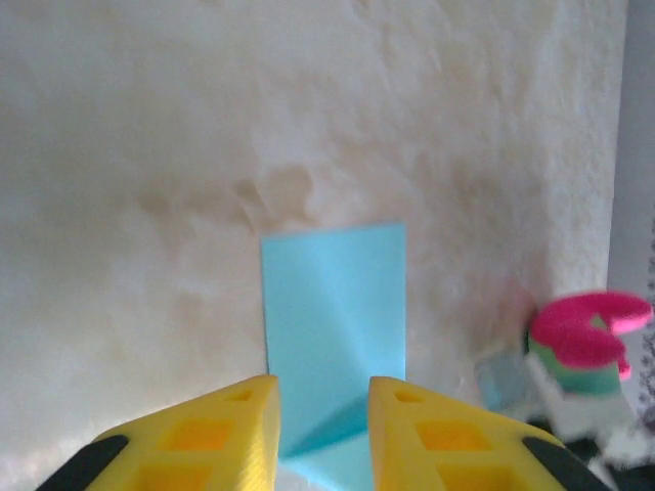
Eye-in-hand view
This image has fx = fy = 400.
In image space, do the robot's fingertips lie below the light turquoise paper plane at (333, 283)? Yes.
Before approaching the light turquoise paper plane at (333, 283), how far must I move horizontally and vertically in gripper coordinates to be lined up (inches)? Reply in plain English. The sideways and vertical offset from the gripper's axis to the light turquoise paper plane at (333, 283) is 0.2 inches right and 1.2 inches down.
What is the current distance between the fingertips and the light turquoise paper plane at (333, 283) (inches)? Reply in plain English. The separation between the fingertips and the light turquoise paper plane at (333, 283) measures 4.1 inches.
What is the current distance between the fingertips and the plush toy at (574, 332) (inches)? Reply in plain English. The separation between the fingertips and the plush toy at (574, 332) measures 12.2 inches.
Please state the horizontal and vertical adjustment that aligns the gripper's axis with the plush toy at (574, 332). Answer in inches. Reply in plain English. The alignment correction needed for the plush toy at (574, 332) in the tool frame is 8.0 inches right and 5.2 inches down.
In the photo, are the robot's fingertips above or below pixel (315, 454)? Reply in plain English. In the photo, the robot's fingertips are above pixel (315, 454).
